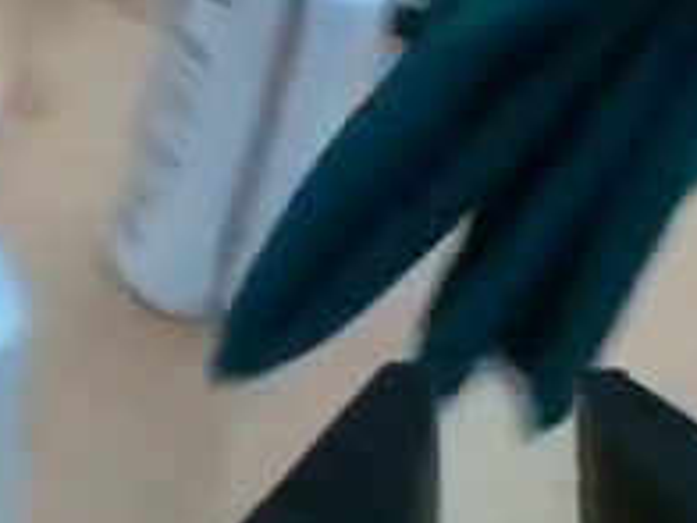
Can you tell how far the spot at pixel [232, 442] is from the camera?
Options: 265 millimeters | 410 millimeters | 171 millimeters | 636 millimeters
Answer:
410 millimeters
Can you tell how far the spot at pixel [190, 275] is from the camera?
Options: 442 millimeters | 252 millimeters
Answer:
442 millimeters
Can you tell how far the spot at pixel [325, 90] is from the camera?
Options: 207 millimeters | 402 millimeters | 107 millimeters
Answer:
402 millimeters
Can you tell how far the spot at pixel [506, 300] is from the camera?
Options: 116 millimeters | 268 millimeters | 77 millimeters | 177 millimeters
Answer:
177 millimeters
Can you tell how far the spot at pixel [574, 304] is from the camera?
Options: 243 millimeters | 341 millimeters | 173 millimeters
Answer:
173 millimeters
